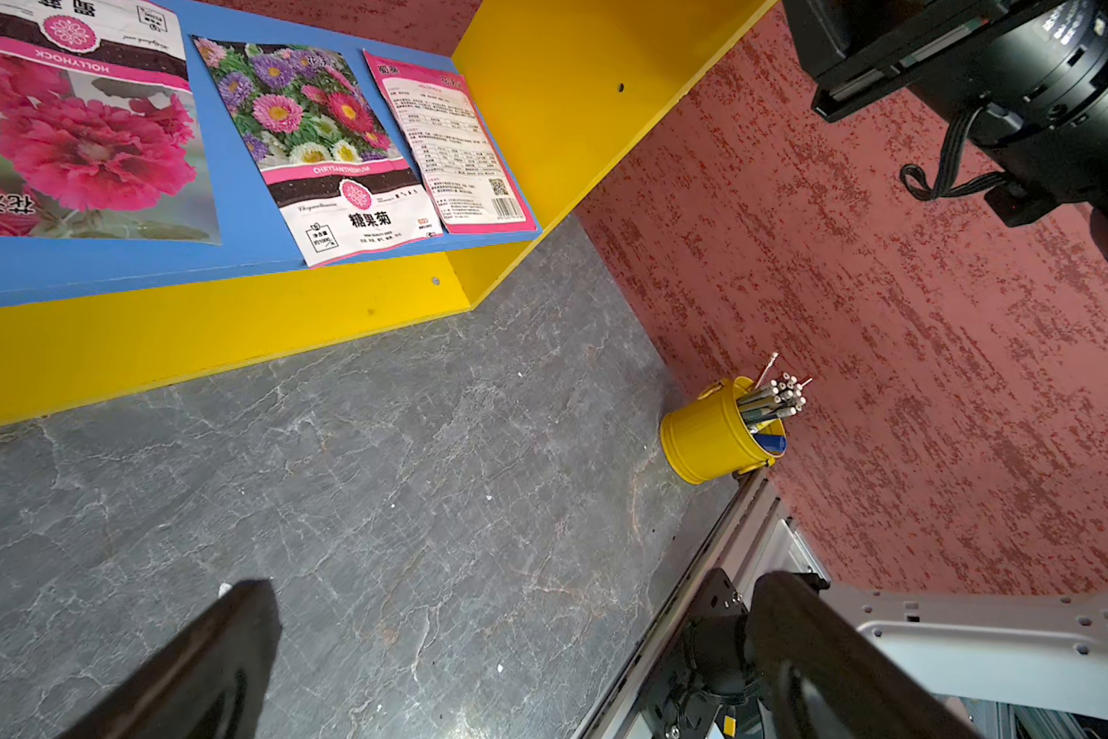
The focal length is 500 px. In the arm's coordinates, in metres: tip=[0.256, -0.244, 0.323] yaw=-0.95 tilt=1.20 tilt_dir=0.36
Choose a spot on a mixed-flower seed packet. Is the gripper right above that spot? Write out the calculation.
Mixed-flower seed packet: pixel (344, 185)
Going straight down, the gripper lands at: (221, 684)
Offset right in the image: about -0.032 m, after correcting for the viewing angle (in raw pixels, the point is right of the landing spot)
Offset up in the image: about 0.258 m
Image right, in the arm's axes = (cos(yaw), sin(yaw)) = (cos(-0.95), sin(-0.95)) = (0.582, -0.813)
Image up, in the arm's axes = (-sin(yaw), cos(yaw)) = (0.813, 0.582)
Move = offset right * image right + offset up * image up = -0.032 * (0.582, -0.813) + 0.258 * (0.813, 0.582) = (0.191, 0.176) m
Target = tip + move = (0.256, -0.244) + (0.191, 0.176) = (0.447, -0.068) m
Length of the move = sqrt(0.191^2 + 0.176^2) = 0.260 m
Lined up (within 0.02 m)? 0.260 >= 0.02, so no
